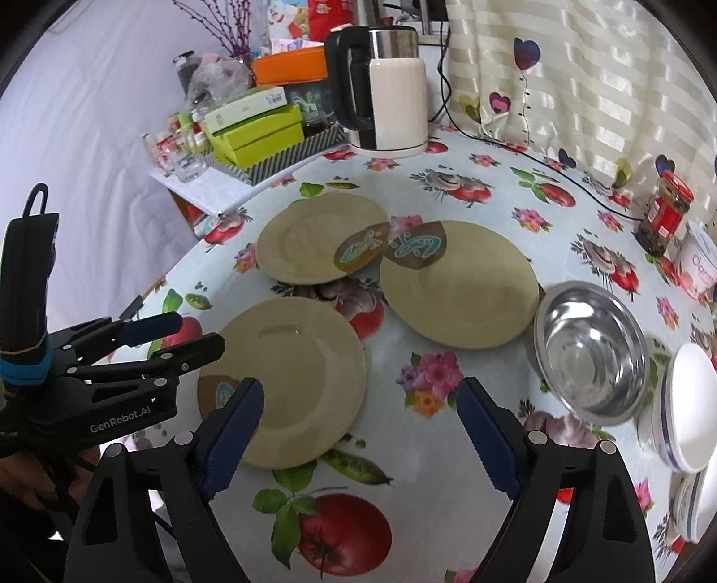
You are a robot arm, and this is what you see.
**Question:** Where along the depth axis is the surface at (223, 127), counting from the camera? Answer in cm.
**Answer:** 36.3 cm.

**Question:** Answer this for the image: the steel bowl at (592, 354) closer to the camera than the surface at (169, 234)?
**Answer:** Yes.

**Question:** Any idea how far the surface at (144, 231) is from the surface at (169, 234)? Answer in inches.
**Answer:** 4.5 in.

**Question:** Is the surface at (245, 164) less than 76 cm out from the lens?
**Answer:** Yes.

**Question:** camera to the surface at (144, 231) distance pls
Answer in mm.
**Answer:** 817 mm.

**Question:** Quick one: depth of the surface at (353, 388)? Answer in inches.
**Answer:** 7.6 in.

